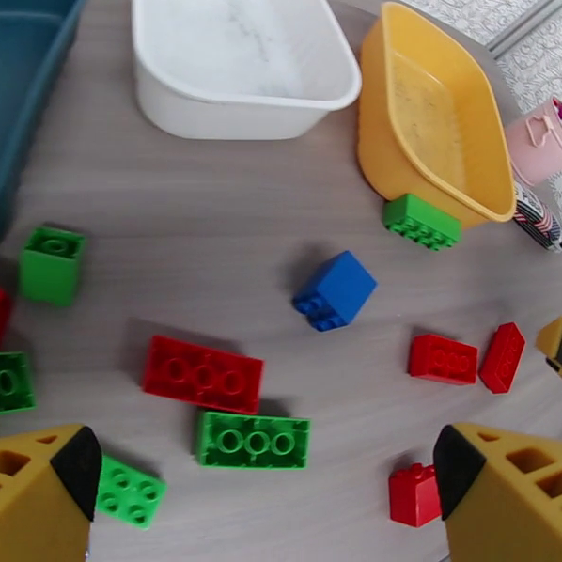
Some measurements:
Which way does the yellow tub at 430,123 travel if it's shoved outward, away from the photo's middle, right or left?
Right.
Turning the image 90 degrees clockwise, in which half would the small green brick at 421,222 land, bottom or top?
Bottom.
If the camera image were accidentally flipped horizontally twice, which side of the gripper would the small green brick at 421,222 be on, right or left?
Right.
